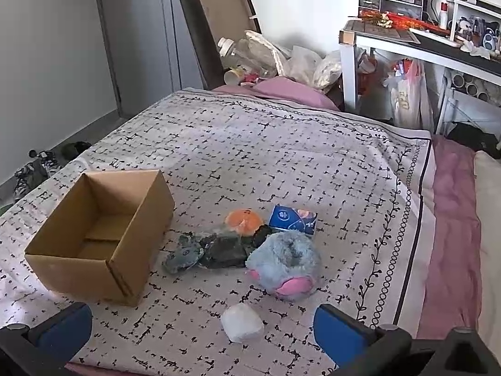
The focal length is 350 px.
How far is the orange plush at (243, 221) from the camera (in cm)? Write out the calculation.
Actual size ≈ 4.4 cm
Opposite edges: (234, 231), (254, 211)
Apparent size = √((254 − 234)² + (231 − 211)²) = 28 px
Distance from the camera = focal length × actual size ÷ apparent size = 350 × 4.4 ÷ 28 = 55.0 cm
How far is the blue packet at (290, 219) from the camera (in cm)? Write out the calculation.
Actual size ≈ 6.9 cm
Opposite edges: (270, 215), (314, 224)
Apparent size = √((314 − 270)² + (224 − 215)²) = 45 px
Distance from the camera = focal length × actual size ÷ apparent size = 350 × 6.9 ÷ 45 = 53.7 cm
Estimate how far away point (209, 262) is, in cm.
47.5
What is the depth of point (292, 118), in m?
0.820
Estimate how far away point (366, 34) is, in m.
0.702
